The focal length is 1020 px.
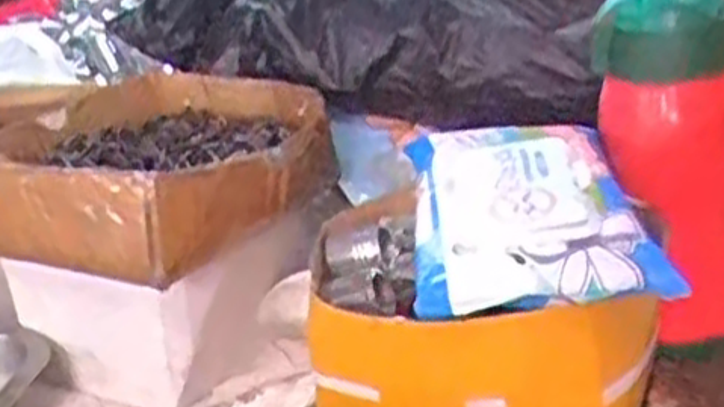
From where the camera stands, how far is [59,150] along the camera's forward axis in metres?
0.629

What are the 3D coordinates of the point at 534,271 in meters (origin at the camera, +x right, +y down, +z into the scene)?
(0.074, 0.029, 0.433)

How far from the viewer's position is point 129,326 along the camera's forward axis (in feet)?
1.904

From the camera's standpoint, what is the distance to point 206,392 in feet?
1.961

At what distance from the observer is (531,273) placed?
43.4 cm

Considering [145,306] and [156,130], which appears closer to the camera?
[145,306]

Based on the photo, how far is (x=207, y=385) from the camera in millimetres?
597

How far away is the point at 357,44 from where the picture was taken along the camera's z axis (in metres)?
0.651

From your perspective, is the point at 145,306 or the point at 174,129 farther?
the point at 174,129

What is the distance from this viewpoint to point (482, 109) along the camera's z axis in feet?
2.156

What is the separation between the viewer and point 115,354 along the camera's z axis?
60.0cm

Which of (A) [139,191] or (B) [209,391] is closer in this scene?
(A) [139,191]

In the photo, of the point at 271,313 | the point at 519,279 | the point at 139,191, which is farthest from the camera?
the point at 271,313

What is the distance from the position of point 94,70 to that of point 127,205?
0.513 metres

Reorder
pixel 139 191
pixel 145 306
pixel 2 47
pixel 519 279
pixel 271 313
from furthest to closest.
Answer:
1. pixel 2 47
2. pixel 271 313
3. pixel 145 306
4. pixel 139 191
5. pixel 519 279

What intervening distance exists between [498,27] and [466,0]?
0.100ft

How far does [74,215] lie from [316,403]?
15.8 centimetres

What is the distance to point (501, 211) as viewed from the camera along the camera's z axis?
1.542 feet

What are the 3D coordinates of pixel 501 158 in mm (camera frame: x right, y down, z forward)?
(70, -23, 509)

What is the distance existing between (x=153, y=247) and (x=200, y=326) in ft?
0.261

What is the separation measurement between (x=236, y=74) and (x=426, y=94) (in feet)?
0.410

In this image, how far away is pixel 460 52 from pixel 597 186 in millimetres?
181

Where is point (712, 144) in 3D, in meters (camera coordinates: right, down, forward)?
(0.190, -0.032, 0.547)
